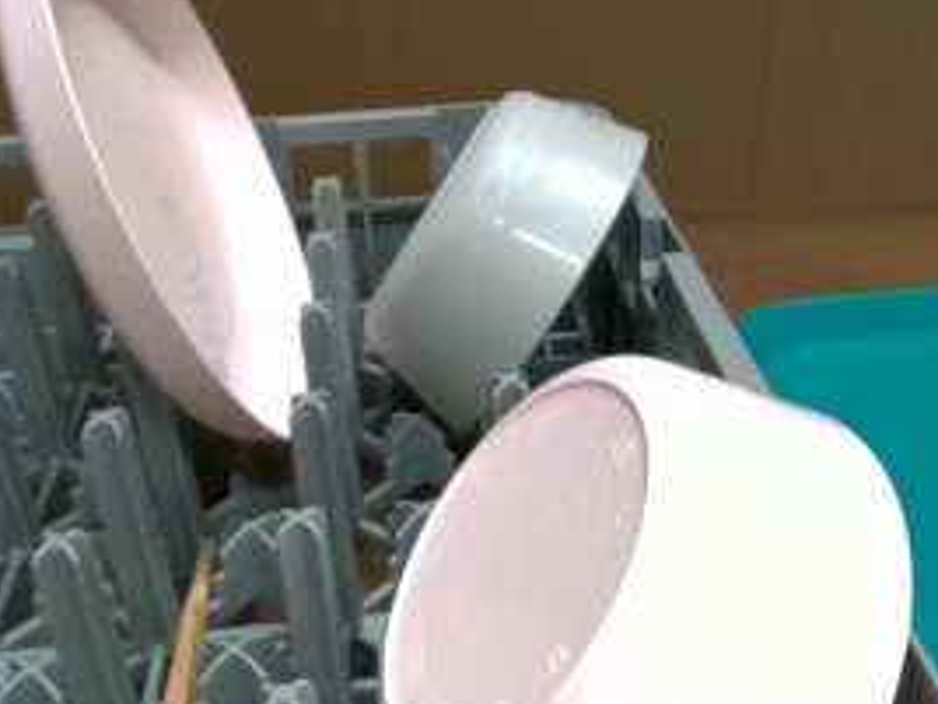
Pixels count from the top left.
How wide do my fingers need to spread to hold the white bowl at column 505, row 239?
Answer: 4.8 centimetres
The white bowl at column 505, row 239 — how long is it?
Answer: 10.0 centimetres
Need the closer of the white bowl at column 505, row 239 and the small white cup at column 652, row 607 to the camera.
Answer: The small white cup
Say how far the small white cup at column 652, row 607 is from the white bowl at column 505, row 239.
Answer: 16.5 centimetres
